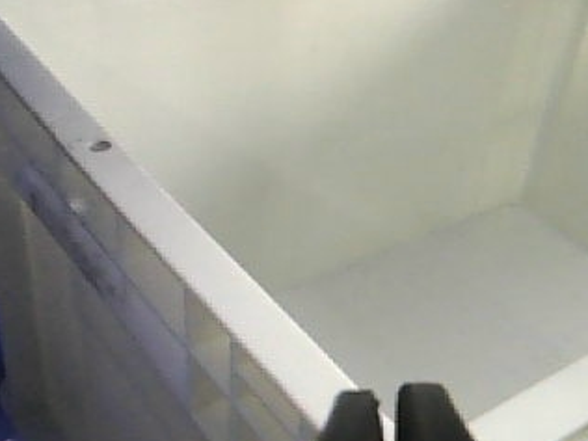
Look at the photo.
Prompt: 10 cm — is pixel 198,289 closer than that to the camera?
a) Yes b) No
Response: b)

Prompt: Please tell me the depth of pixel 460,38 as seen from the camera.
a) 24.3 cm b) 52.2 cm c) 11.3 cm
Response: b)

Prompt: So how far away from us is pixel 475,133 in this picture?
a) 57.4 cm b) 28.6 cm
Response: a)

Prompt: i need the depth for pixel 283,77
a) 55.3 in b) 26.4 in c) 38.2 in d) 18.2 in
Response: d)

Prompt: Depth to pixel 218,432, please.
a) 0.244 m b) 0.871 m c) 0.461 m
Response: a)

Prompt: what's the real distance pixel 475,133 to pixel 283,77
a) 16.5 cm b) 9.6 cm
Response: a)

